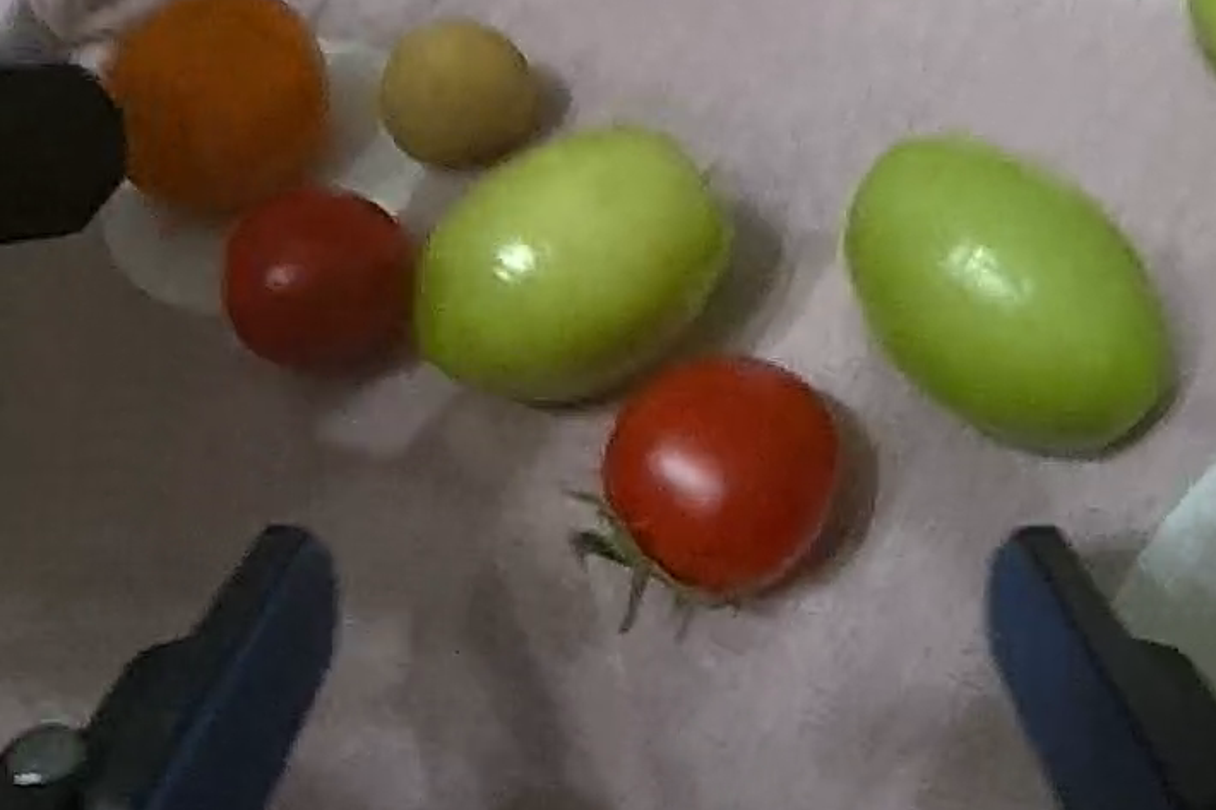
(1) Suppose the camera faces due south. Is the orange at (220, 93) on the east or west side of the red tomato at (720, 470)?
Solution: east
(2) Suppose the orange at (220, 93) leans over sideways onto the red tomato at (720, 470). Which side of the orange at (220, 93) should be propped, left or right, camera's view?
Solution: right
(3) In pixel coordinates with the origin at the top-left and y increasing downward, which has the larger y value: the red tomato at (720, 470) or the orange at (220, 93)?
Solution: the red tomato
